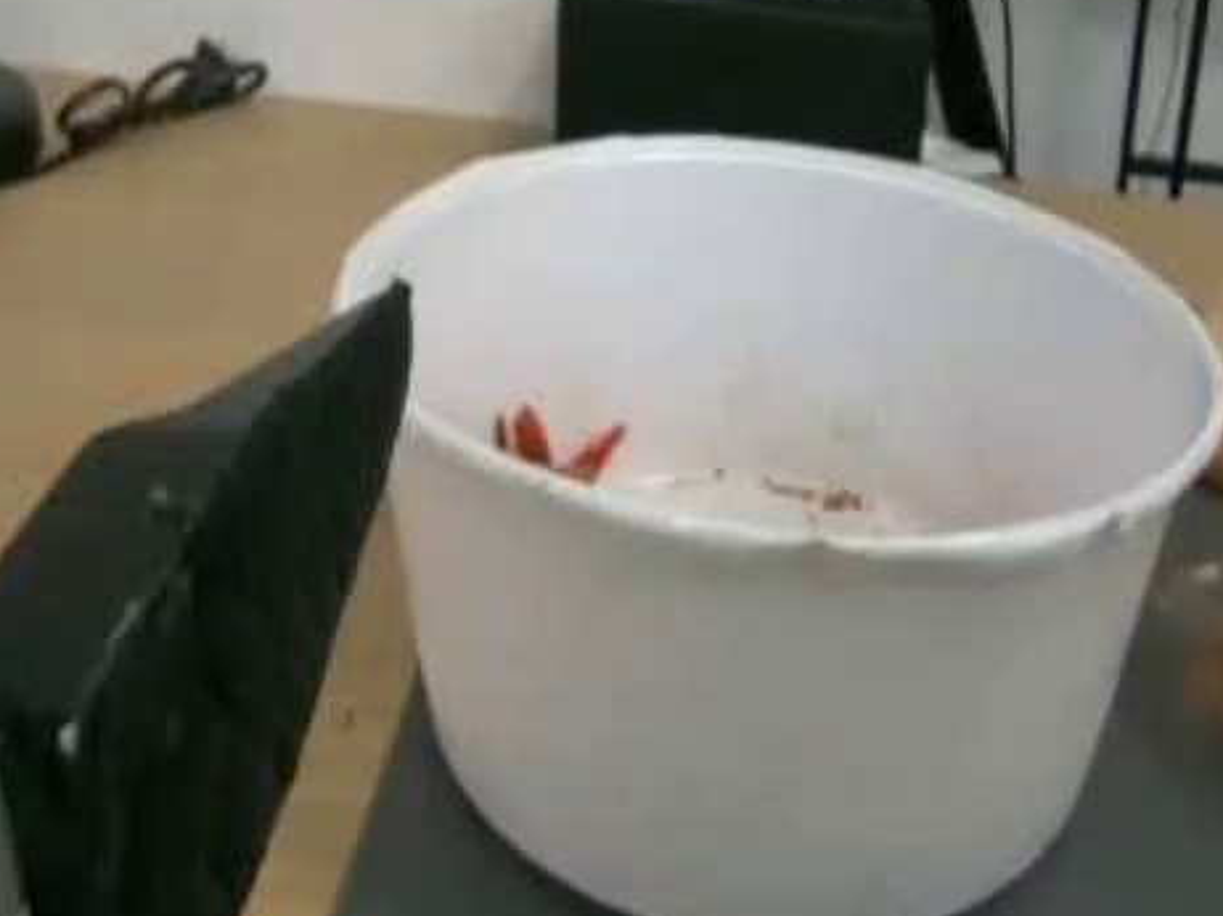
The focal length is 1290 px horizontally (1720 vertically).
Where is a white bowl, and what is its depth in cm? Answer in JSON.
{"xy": [771, 716], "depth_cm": 26.2}
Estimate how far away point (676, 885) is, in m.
0.285
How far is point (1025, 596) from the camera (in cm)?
26.3
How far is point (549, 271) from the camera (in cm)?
41.5
